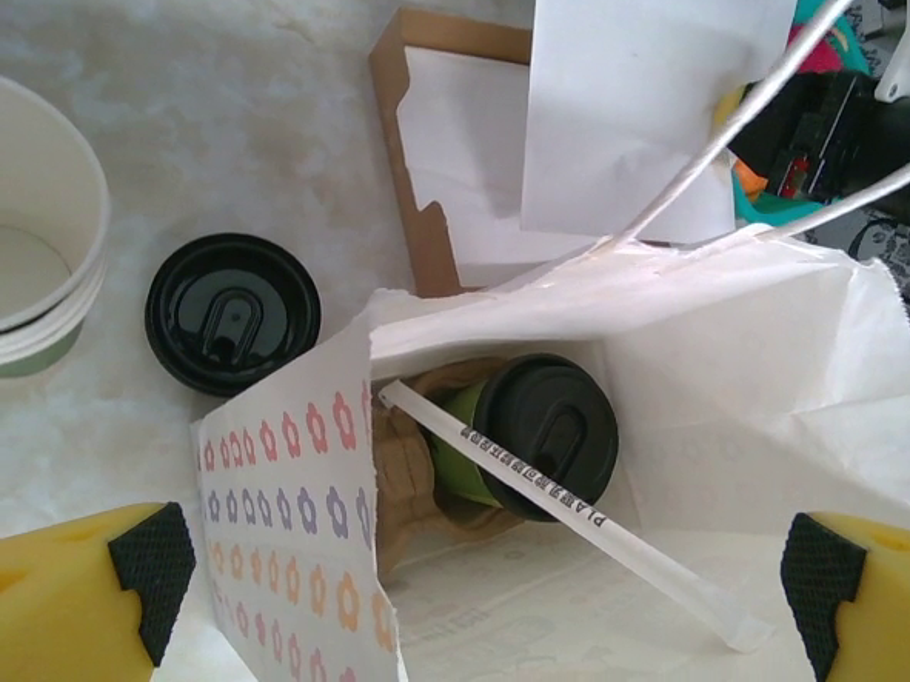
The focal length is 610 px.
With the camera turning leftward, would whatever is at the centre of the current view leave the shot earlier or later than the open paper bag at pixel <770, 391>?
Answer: later
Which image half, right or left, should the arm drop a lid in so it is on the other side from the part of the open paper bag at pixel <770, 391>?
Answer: left
